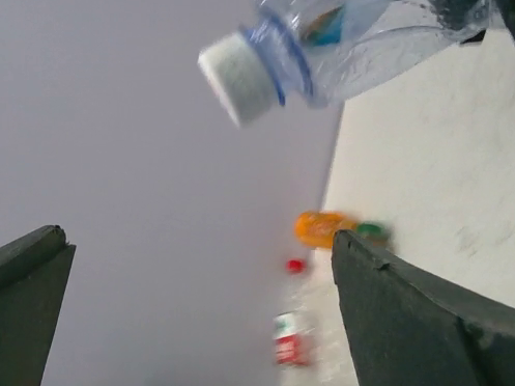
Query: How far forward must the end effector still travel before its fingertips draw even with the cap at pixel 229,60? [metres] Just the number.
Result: 0.046
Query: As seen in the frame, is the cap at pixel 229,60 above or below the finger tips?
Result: above
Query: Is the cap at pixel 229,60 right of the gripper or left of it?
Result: right
